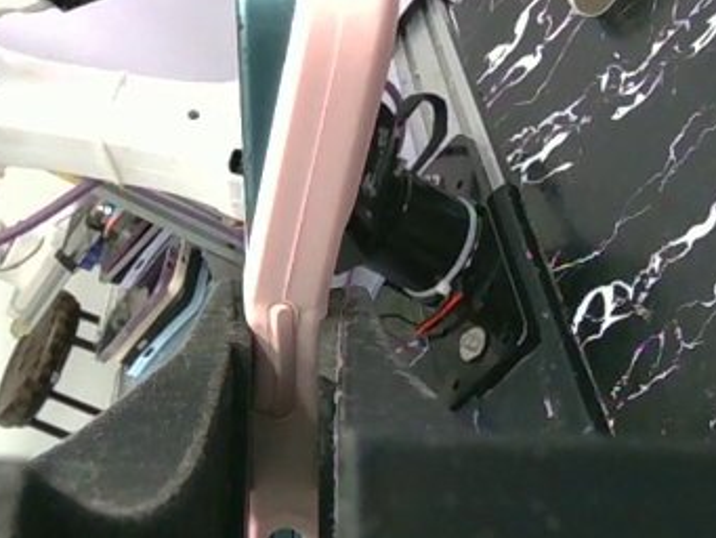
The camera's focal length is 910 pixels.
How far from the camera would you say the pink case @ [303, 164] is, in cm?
11.0 cm

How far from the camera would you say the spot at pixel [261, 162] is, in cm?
11.9 cm

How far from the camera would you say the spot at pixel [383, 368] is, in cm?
10.4 cm

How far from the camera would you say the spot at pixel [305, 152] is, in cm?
10.9 cm

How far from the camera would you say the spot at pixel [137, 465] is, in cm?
7.6 cm

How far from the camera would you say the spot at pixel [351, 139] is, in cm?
10.9 cm

